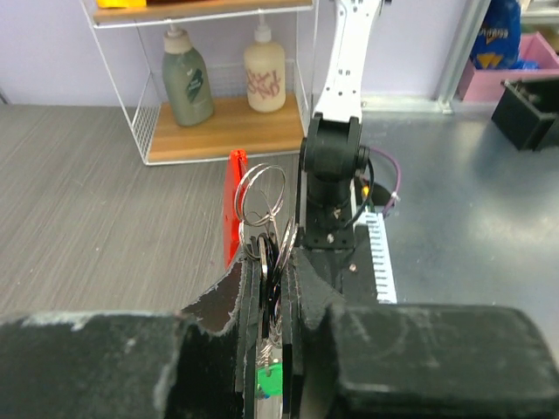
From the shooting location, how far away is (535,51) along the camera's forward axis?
73.7 cm

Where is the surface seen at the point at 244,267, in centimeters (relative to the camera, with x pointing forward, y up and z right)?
(11.0, -1.8, -1.2)

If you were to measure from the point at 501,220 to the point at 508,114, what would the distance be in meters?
0.23

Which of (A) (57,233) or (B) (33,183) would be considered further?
(B) (33,183)

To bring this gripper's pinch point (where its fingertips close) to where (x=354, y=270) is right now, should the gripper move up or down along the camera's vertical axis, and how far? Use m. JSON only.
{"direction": "down", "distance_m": 0.061}

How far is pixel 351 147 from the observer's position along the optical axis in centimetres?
42.6

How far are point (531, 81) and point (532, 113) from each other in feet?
0.36

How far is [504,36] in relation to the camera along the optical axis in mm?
601

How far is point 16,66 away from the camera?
73.3 centimetres

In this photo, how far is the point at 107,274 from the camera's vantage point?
1.564 ft

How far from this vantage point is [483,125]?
668mm

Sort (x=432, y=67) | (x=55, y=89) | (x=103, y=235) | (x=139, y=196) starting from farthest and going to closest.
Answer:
1. (x=55, y=89)
2. (x=432, y=67)
3. (x=139, y=196)
4. (x=103, y=235)

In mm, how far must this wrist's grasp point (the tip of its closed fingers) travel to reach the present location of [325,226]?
364

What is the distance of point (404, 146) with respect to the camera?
63.4 centimetres

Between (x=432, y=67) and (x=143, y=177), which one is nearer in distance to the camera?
(x=143, y=177)

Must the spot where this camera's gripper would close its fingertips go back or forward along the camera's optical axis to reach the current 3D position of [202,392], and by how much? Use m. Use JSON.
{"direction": "back", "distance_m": 0.116}

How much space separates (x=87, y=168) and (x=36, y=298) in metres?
0.26

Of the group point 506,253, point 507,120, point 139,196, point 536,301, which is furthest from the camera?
point 507,120

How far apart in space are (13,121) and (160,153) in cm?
37.7

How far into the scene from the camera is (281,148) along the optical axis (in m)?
0.63

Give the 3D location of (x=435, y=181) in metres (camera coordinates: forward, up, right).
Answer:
(0.575, 0.051, 0.261)

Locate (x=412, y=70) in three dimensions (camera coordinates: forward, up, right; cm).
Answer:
(69.0, 28.6, 26.8)

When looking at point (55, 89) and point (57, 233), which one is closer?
point (57, 233)

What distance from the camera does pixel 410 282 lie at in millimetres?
455

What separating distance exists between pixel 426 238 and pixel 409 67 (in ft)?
1.25

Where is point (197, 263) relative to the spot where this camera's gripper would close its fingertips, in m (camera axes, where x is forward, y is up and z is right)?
(0.335, -0.055, -0.113)

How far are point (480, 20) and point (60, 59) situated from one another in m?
0.82
